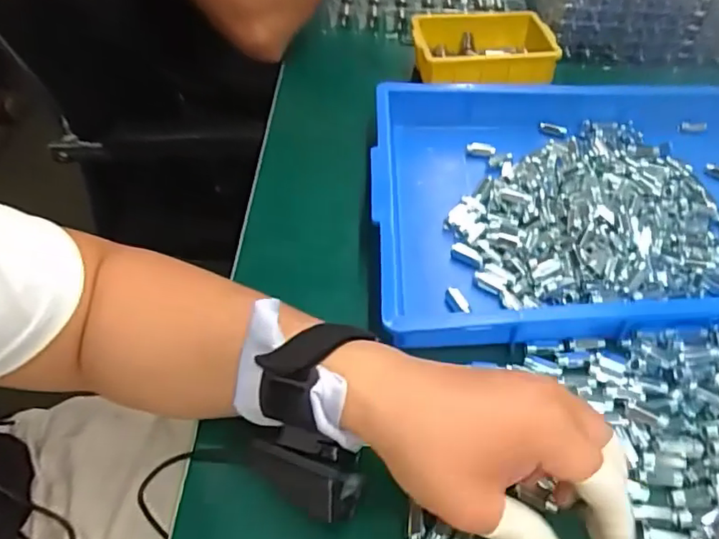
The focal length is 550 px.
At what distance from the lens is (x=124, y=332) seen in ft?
1.135

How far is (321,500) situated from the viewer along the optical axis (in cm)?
33.0

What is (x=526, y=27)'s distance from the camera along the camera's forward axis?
592mm

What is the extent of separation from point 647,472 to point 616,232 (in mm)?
186

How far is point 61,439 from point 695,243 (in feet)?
1.751

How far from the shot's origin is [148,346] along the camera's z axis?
1.130 feet

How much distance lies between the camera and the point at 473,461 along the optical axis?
0.248m

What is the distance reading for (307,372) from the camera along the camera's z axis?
11.10 inches

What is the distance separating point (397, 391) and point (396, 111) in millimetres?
359

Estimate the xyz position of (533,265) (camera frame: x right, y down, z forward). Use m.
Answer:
(0.138, -0.003, 0.413)

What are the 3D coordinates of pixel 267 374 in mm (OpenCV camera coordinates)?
(-42, 52, 289)

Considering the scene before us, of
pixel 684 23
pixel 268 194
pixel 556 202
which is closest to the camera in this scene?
pixel 556 202

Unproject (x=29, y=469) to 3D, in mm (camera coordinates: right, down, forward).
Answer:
(-236, 149, 468)

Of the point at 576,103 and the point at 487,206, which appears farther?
the point at 576,103

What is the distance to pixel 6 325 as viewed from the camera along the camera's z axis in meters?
0.316

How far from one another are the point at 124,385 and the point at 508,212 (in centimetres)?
30.3

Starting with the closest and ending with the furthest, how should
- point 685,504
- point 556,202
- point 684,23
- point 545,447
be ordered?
point 545,447, point 685,504, point 556,202, point 684,23

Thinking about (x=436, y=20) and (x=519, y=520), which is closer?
(x=519, y=520)

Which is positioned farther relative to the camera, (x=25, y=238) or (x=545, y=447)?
(x=25, y=238)

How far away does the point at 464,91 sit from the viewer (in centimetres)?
53.7

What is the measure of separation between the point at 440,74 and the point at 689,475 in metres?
0.435

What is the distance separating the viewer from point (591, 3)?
60.4cm

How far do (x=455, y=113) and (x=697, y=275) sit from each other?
0.922 ft
